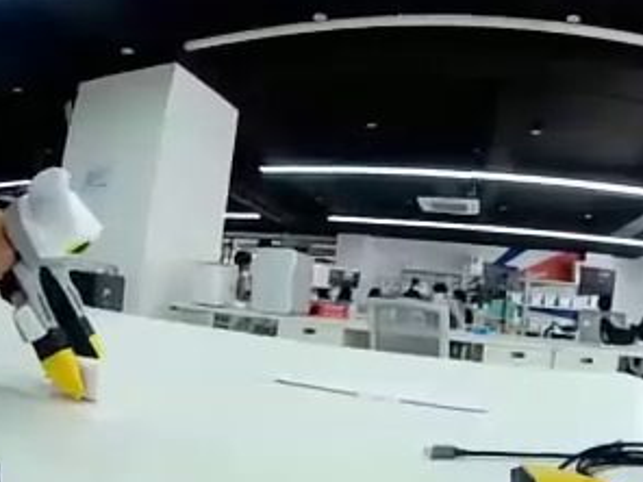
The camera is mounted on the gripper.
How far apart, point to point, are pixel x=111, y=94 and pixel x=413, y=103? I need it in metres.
They're about 2.588 m apart.
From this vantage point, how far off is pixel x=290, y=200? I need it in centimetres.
577.2 cm or so.
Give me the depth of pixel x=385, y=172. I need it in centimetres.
The depth is 533.5 cm.
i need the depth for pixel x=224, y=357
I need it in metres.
It's roughly 0.795 m from the lens.
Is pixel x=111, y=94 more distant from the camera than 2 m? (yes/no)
yes
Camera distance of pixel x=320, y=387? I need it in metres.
0.603 m, roughly.
